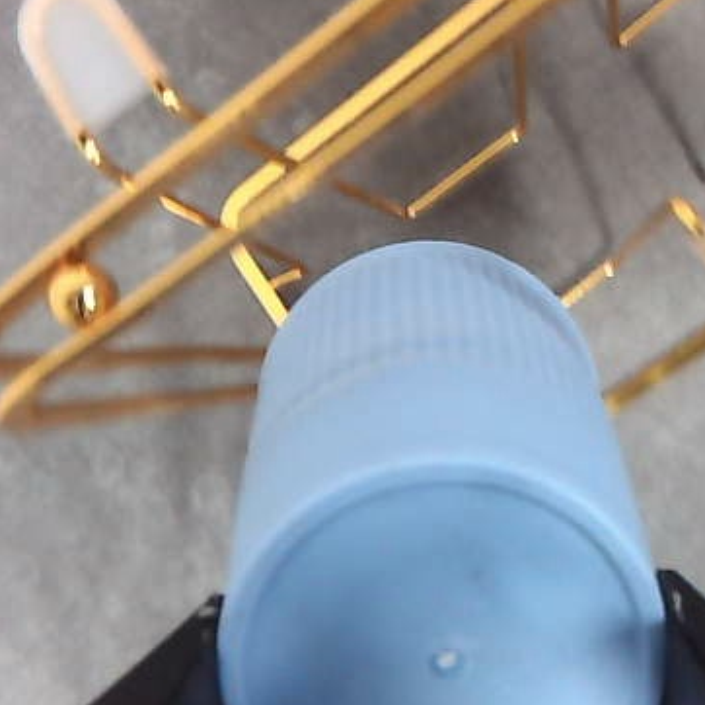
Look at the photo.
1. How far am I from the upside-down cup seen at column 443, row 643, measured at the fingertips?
0.015 m.
